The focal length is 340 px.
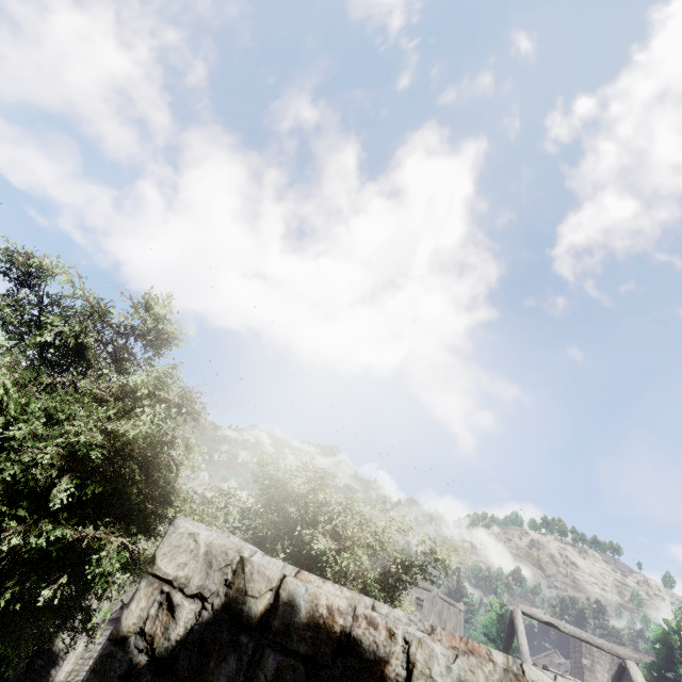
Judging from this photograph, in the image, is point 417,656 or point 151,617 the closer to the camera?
point 417,656

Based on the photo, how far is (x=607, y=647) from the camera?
16.5 metres

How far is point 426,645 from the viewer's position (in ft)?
7.32

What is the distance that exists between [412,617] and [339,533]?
8863 mm

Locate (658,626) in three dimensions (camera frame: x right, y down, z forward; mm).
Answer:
(19509, 17542, 20984)

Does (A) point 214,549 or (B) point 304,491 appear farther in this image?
(B) point 304,491

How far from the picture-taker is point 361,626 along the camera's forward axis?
236 cm

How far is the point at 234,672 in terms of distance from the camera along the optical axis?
2.31 meters

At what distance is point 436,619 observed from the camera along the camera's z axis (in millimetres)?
28234

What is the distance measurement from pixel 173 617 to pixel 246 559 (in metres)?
0.63

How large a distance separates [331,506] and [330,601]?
29.2 feet

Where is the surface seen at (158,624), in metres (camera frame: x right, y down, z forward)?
(-1.38, 2.15, 2.58)

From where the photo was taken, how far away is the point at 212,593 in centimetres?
266

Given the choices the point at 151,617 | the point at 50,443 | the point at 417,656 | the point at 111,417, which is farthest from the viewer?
the point at 111,417

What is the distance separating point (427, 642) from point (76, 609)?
11.1m

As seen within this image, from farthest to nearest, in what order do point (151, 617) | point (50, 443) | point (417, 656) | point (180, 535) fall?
1. point (50, 443)
2. point (180, 535)
3. point (151, 617)
4. point (417, 656)

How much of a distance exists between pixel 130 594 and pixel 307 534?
42.0 feet

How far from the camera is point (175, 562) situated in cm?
282

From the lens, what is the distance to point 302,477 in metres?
12.8

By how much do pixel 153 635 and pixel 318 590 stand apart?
1.26 metres

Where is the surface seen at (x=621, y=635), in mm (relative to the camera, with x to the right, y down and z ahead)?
(46782, 49090, 56812)

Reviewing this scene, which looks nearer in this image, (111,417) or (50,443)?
(50,443)

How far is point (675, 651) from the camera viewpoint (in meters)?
20.0
